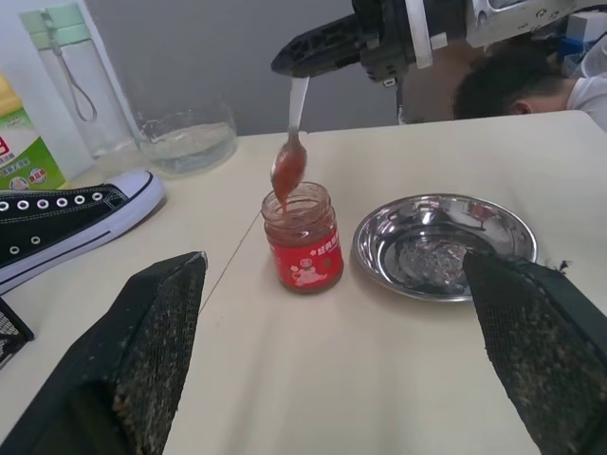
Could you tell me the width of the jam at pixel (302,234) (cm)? That'd be about 5.4 cm.
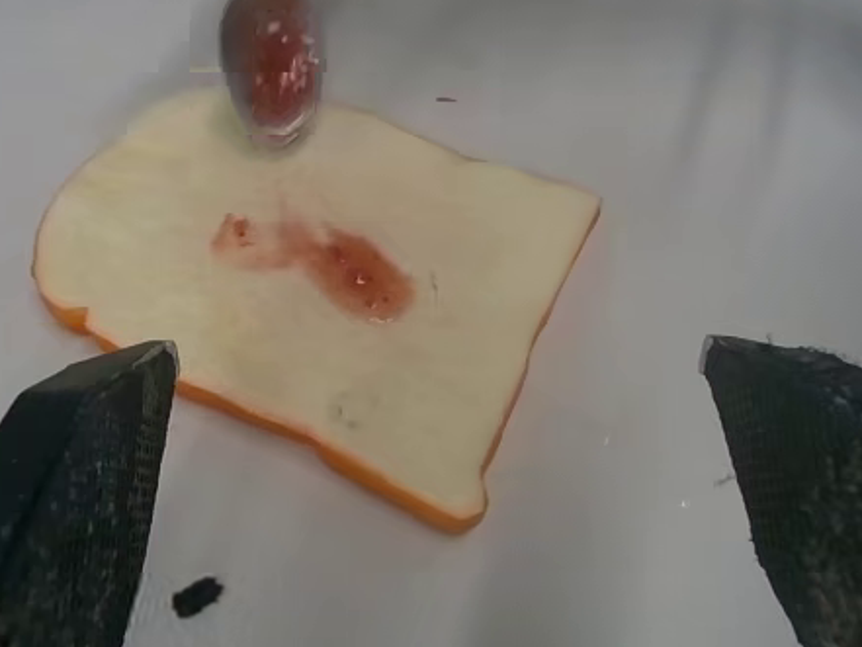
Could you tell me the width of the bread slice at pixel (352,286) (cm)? That'd be about 13.6 cm.
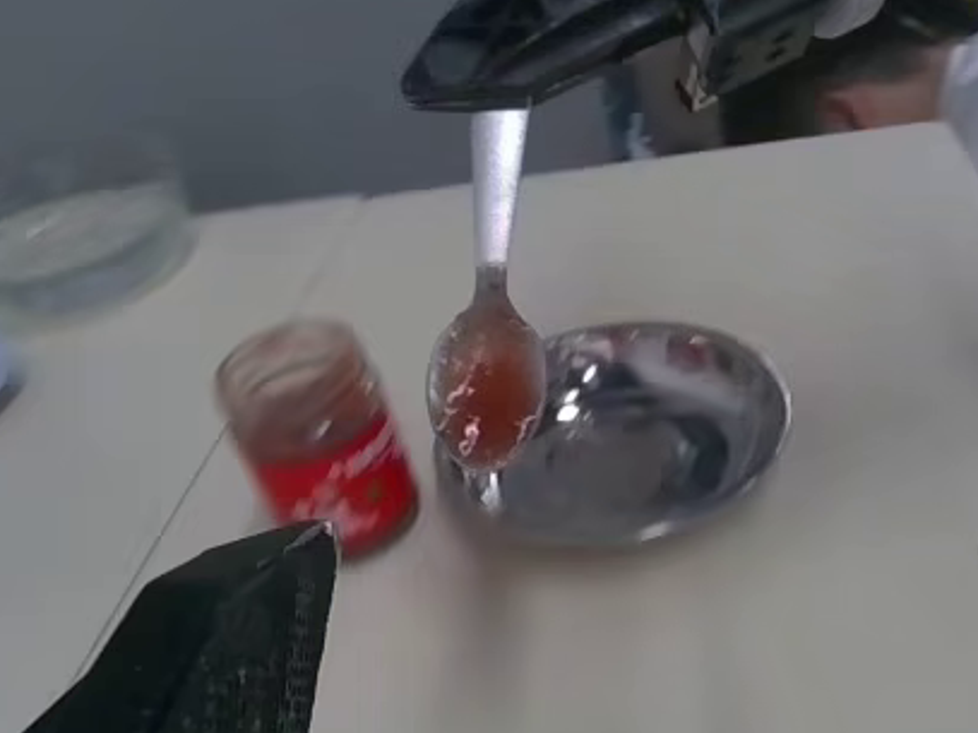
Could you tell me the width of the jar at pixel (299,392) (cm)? That'd be about 5.3 cm.
